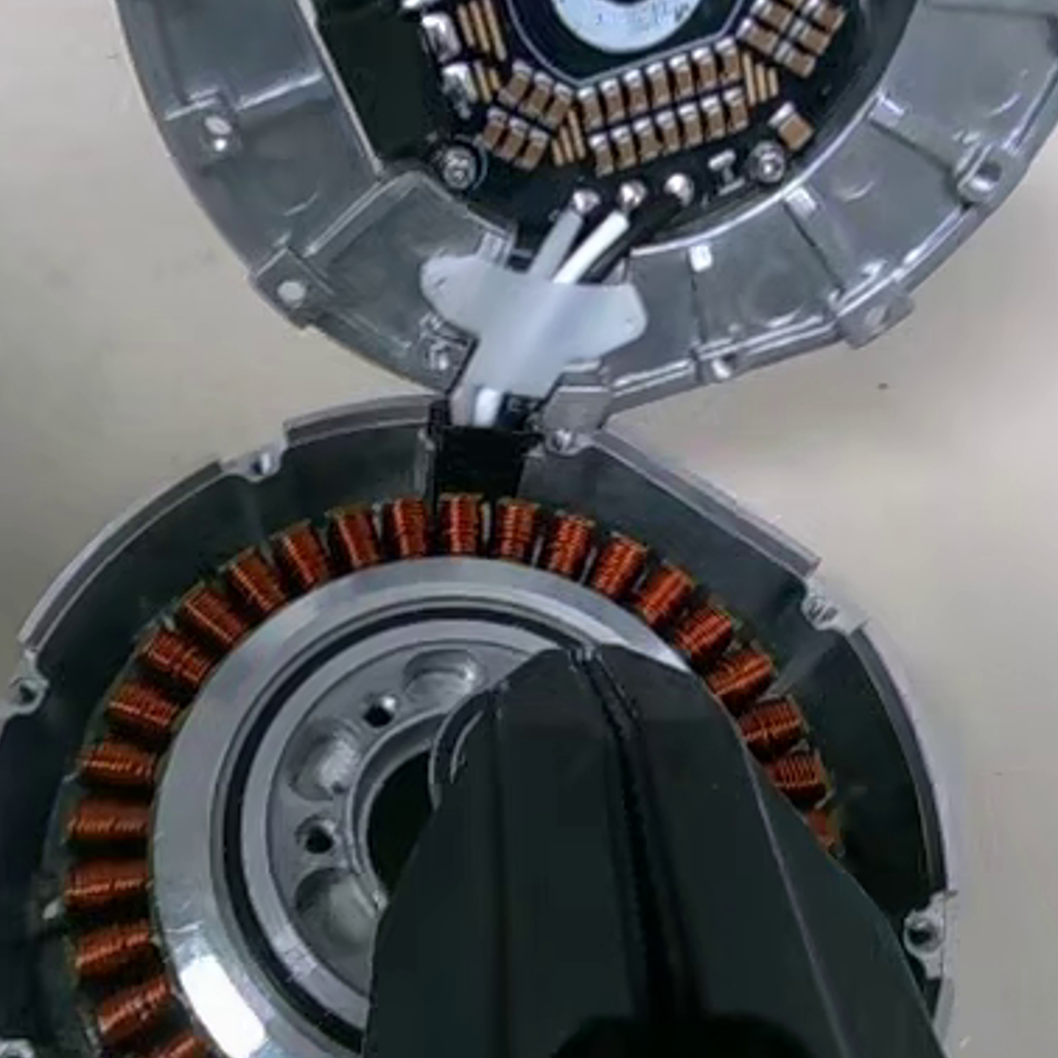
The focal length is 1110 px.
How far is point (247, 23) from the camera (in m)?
0.095
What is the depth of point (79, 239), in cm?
16.3
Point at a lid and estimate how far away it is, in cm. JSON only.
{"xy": [396, 76], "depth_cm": 10.2}
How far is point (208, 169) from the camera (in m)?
0.102
